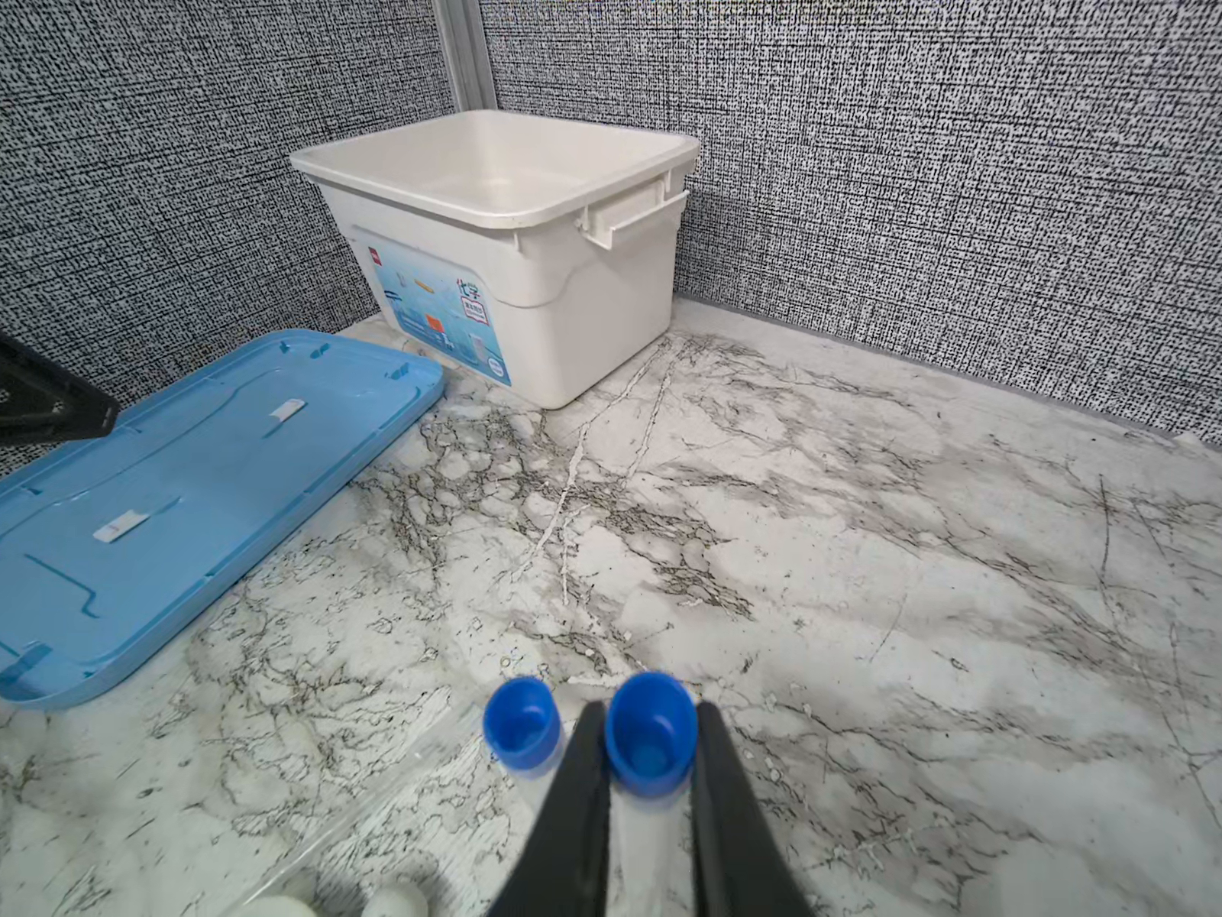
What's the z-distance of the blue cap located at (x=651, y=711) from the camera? approx. 86 millimeters
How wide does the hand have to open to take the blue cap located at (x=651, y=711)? approx. 15 millimeters
